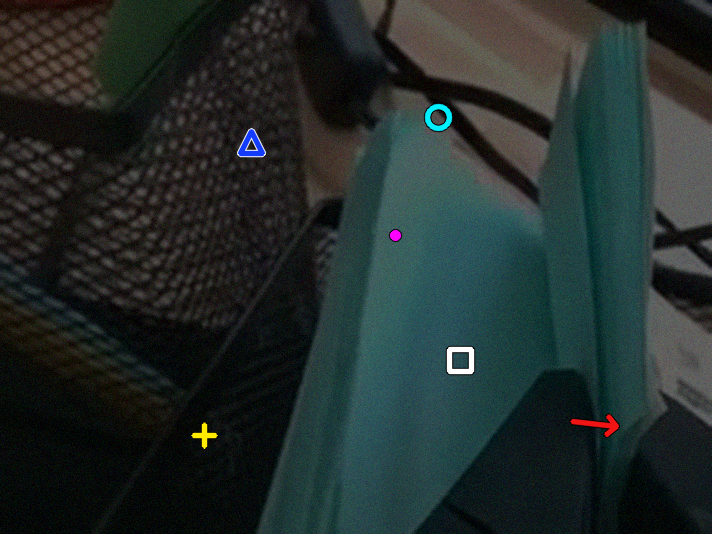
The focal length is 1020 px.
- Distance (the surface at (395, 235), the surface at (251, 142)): 54 mm.
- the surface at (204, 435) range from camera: 159 mm.
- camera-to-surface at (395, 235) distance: 122 mm.
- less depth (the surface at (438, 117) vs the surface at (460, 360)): The surface at (460, 360).
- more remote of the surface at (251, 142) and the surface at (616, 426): The surface at (251, 142).
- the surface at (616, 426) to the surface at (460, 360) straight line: 27 mm.
